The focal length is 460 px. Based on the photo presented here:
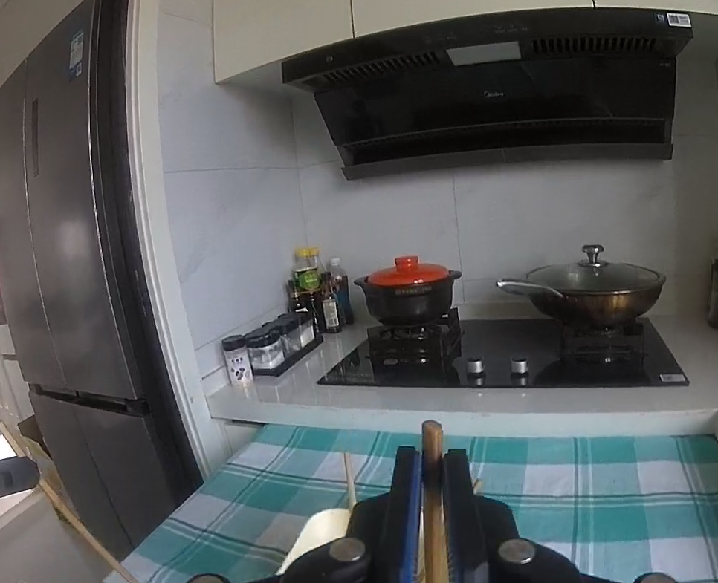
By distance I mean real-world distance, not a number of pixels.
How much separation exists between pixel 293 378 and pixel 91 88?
86.4 centimetres

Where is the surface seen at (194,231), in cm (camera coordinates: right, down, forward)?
(-38.0, -14.2, 99.9)

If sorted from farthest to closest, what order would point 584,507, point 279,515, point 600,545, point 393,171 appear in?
point 393,171 > point 279,515 > point 584,507 > point 600,545

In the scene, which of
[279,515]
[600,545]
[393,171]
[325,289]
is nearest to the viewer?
[600,545]

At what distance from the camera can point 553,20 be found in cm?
73.1

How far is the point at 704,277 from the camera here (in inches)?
39.47

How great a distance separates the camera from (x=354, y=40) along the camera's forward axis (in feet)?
2.932

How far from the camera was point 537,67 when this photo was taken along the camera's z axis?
35.93 inches

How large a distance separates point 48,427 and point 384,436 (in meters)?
1.372

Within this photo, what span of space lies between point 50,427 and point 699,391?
1942 millimetres

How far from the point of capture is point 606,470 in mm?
581

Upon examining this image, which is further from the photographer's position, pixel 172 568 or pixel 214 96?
pixel 214 96

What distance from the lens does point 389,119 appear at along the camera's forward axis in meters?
1.120

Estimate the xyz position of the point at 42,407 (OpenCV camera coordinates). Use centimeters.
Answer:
(-118.6, 37.6, 134.9)

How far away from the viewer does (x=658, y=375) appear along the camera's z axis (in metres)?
0.725

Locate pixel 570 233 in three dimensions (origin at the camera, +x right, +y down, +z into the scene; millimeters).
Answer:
(572, -170, 1152)

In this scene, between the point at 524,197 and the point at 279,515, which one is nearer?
the point at 279,515

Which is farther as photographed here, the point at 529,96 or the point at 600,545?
the point at 529,96

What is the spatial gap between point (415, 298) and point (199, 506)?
62.5cm

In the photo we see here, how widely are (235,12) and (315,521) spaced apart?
3.718ft

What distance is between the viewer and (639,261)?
108.2 cm

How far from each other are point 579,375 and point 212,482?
0.726 meters

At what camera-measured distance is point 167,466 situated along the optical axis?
104.1cm
